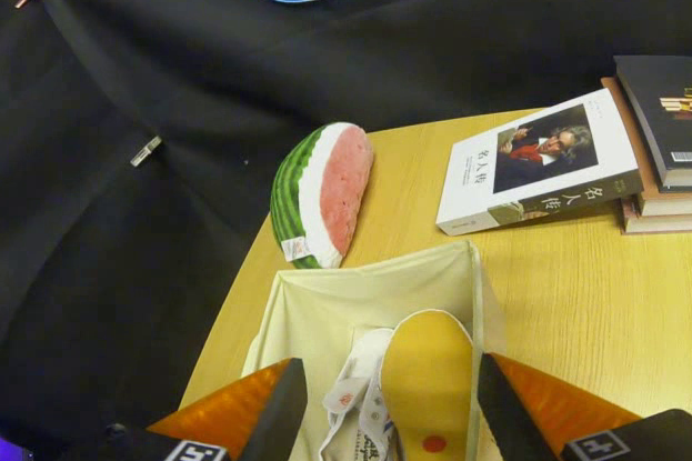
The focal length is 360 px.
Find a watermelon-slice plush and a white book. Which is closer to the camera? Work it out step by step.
Watermelon-slice plush: pixel (320, 180), depth ≈ 53.0 cm
White book: pixel (552, 163), depth ≈ 40.0 cm
Depths: 40.0 < 53.0
Closer: white book
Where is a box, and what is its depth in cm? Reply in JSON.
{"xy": [330, 304], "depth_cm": 35.0}
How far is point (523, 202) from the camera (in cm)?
40.6
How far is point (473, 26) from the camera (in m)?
0.564
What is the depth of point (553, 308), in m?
0.368
